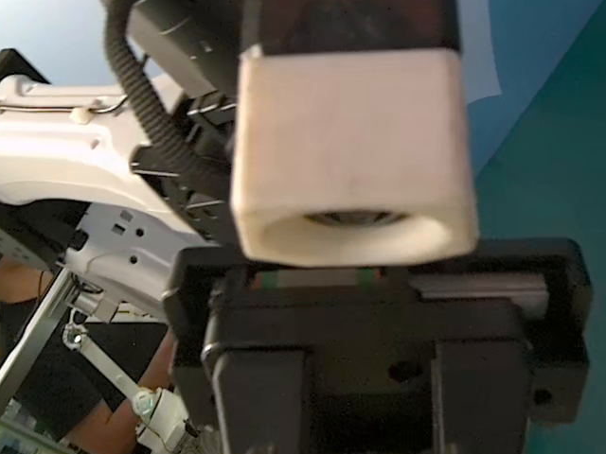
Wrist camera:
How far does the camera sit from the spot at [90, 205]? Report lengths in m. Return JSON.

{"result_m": 0.436}

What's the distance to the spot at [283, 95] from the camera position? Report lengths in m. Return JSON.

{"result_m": 0.088}

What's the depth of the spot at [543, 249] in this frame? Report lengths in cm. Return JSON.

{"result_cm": 15.0}

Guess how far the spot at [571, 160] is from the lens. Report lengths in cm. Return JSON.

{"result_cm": 57.5}

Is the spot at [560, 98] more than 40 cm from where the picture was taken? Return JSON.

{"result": true}

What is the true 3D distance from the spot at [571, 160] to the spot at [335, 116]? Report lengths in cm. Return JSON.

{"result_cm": 54.8}

